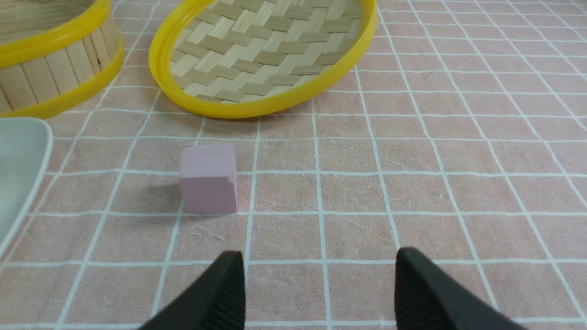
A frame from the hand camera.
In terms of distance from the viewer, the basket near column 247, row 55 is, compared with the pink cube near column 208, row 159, farther.
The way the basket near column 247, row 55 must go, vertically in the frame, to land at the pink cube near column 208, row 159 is down.
